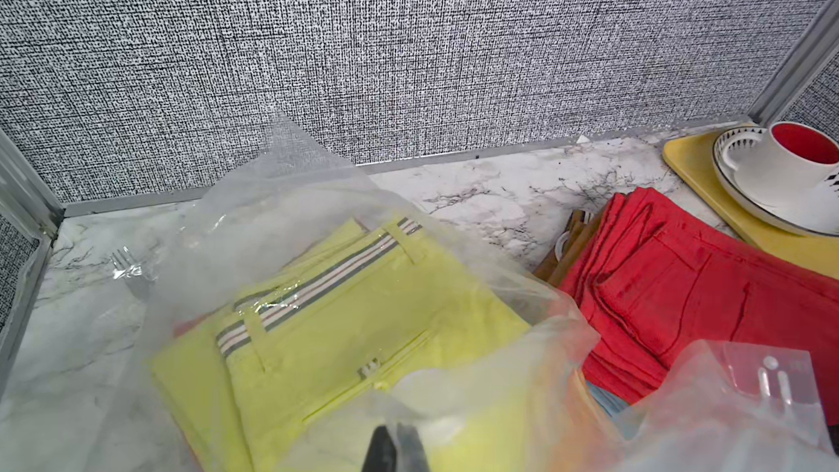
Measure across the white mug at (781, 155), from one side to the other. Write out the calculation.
Physical size ≈ 9.1 cm
Edges: (767, 131), (804, 193)
Size in the image = √((804 - 767)² + (193 - 131)²) = 72 px
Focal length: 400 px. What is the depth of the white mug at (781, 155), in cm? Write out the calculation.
Depth = focal length · physical size / size in the image = 400 · 9.1 / 72 = 50.6 cm
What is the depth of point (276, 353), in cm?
32.2
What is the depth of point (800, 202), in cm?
55.0
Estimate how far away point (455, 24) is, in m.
0.522
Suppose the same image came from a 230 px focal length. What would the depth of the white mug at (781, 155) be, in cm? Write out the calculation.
Depth = focal length · physical size / size in the image = 230 · 9.1 / 72 = 29.1 cm
